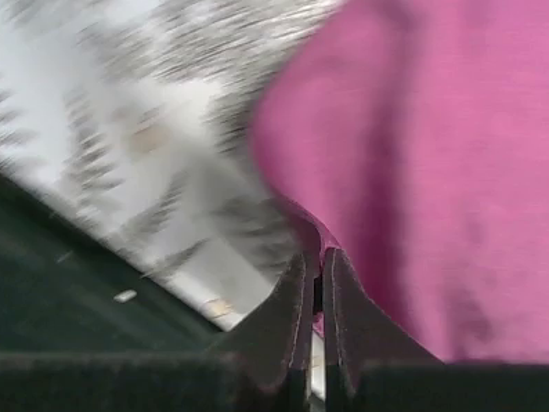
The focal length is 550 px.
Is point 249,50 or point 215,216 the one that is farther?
point 215,216

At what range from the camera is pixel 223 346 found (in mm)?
86

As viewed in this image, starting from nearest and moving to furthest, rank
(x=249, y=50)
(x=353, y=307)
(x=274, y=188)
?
(x=353, y=307) → (x=249, y=50) → (x=274, y=188)

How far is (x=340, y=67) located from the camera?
18.9 cm

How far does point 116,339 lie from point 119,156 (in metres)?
0.075

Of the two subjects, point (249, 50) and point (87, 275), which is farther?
point (87, 275)

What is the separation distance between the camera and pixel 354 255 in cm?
22.1

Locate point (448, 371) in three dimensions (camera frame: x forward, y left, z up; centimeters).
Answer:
(3.3, -1.1, -1.0)

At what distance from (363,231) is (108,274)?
3.86 inches

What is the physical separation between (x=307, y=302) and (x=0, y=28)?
0.430ft

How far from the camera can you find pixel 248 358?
7.8cm

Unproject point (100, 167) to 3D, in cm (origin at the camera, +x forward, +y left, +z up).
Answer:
(19.1, 5.9, 1.3)

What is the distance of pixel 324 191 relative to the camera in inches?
8.17

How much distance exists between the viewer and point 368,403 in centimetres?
3.3

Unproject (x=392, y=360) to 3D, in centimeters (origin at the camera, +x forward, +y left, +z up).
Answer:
(7.6, -1.7, -2.2)

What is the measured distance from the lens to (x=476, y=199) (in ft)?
0.721

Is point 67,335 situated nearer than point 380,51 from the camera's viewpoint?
No

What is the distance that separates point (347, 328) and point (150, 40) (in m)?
0.125

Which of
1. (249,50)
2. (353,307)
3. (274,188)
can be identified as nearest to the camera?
(353,307)

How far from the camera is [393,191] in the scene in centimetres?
21.1

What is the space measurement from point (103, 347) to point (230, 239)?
66 millimetres

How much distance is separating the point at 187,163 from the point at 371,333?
12.3 centimetres

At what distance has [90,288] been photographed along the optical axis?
208 millimetres
